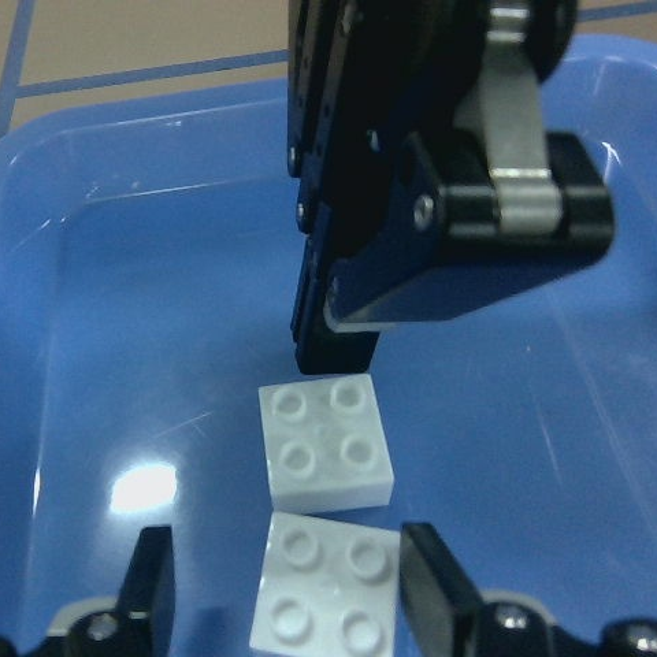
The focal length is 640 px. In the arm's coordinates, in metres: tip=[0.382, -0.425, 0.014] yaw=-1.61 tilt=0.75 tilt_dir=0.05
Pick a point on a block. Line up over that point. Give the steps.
Block: pixel (331, 574)
Going straight down, the gripper lands at: (285, 557)
Offset right in the picture ≈ 0.011 m
Offset up in the picture ≈ -0.006 m
Picture right, in the arm's axes = (cos(yaw), sin(yaw)) = (cos(-1.61), sin(-1.61)) = (-0.039, -0.999)
Picture up, in the arm's axes = (-sin(yaw), cos(yaw)) = (0.999, -0.039)
Move = offset right · picture right + offset up · picture up = 0.011 · (-0.039, -0.999) + (-0.006) · (0.999, -0.039) = (-0.006, -0.011) m
Target = tip + move = (0.382, -0.425) + (-0.006, -0.011) = (0.376, -0.436) m
Distance to move = √((-0.006)² + (-0.011)²) = 0.013 m
Lined up before the move (within 0.02 m)? 0.013 < 0.02, so yes
